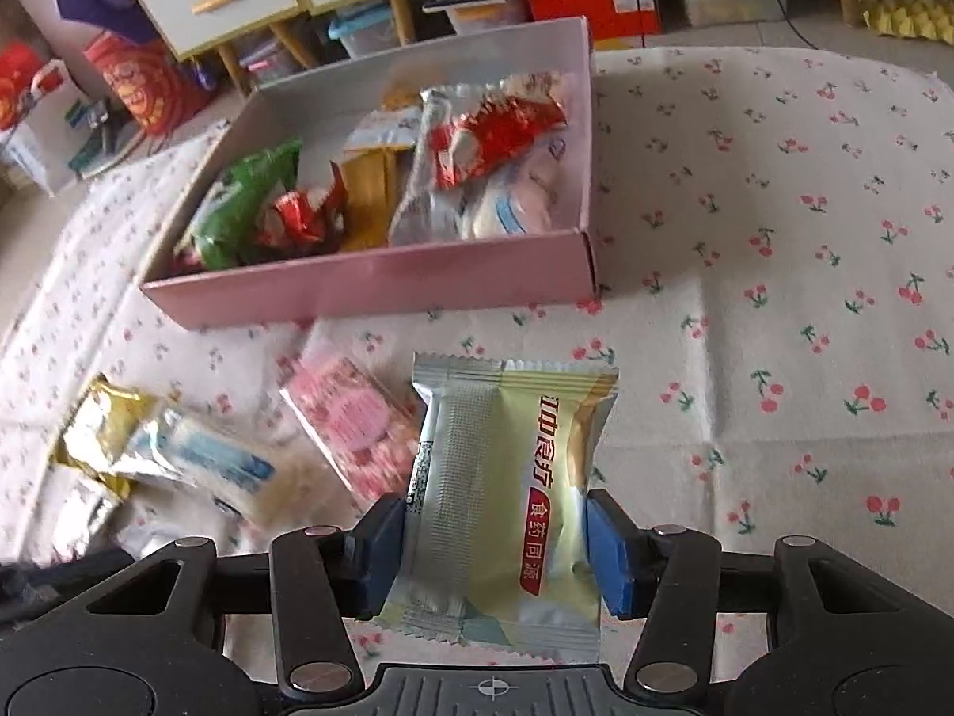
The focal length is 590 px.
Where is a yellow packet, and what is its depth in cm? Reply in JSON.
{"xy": [496, 568], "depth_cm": 12.3}
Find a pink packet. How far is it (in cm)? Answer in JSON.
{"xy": [364, 436], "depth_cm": 22.8}
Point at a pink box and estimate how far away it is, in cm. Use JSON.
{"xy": [316, 106], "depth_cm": 40.1}
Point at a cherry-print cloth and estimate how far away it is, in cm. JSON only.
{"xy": [834, 318], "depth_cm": 22.5}
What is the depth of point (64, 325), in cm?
39.4
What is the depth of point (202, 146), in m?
0.470
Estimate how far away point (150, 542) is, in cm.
25.5
